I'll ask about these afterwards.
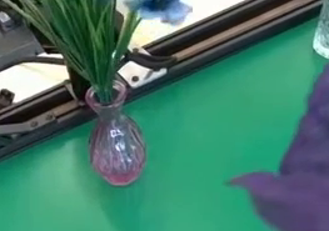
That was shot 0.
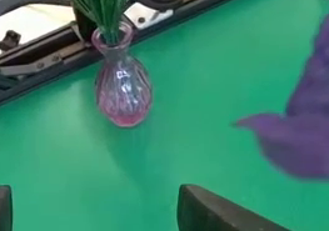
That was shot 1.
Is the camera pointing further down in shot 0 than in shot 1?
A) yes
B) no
B)
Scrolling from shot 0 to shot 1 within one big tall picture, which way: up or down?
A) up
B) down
B)
